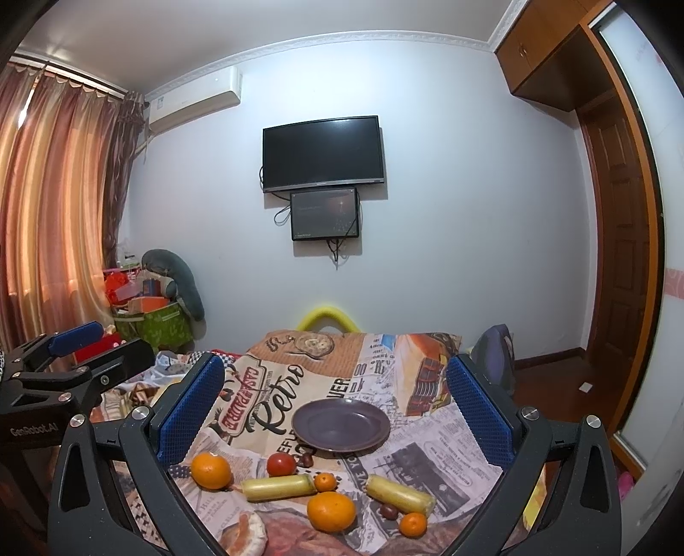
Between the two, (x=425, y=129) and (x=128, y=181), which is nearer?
(x=425, y=129)

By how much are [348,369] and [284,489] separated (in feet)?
1.478

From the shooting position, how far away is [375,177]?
1.416 m

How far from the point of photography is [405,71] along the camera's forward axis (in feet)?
4.336

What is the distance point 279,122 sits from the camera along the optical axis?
1.488 m

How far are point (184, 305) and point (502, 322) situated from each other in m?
2.166

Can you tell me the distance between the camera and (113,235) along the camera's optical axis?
1.552 m

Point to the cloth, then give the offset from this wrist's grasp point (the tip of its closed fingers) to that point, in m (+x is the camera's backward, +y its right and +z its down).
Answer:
(274,411), offset (-0.406, -0.136, 0.250)

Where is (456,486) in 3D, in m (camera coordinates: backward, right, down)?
(-0.287, 0.189, 0.315)

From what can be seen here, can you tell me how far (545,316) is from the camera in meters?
1.459

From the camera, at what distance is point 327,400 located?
565 mm

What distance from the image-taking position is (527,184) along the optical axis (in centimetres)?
134.3

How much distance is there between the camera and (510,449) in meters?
0.057

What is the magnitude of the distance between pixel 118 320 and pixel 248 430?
5.035 ft

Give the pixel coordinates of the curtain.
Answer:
(56, 205)

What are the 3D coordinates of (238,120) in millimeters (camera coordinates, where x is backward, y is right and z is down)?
(-1514, -675, -1144)

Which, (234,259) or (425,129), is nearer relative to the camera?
(425,129)

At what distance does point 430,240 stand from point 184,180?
1756mm

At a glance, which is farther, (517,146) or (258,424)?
(517,146)
